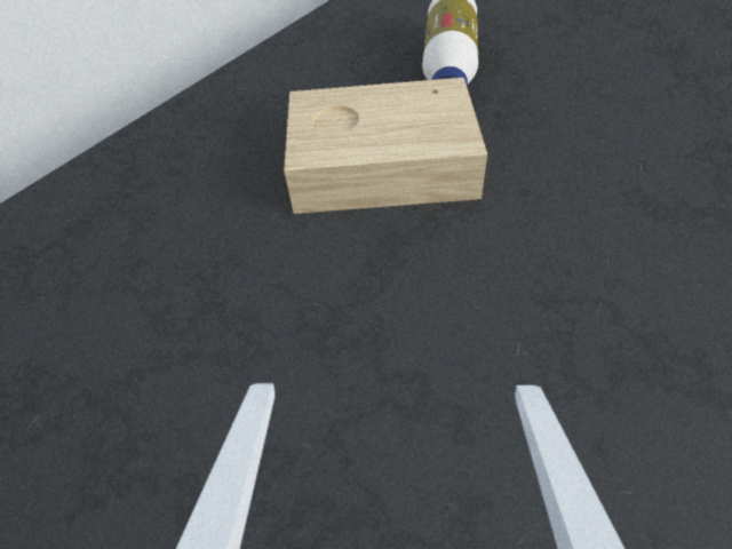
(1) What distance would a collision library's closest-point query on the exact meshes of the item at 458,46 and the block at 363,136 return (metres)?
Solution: 0.006
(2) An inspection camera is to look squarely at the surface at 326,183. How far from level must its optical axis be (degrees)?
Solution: 0
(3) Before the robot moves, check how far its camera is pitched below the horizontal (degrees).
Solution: 50
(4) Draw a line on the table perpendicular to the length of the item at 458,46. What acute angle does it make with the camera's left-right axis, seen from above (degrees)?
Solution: 11
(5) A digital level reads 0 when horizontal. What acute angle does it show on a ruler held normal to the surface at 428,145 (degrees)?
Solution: 90
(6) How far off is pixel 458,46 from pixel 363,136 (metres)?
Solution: 0.134
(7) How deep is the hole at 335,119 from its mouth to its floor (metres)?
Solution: 0.004
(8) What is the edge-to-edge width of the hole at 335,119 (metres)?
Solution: 0.034
